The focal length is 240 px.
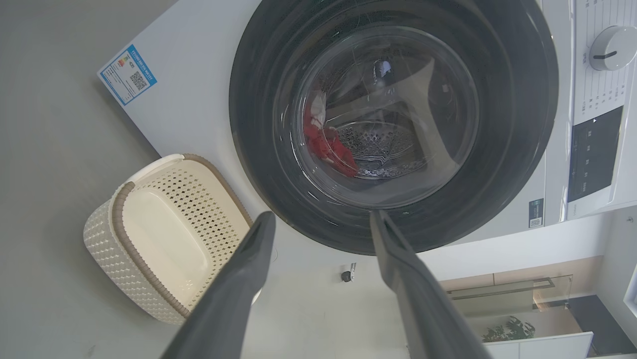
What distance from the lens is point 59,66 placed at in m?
0.36

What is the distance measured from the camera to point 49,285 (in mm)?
322
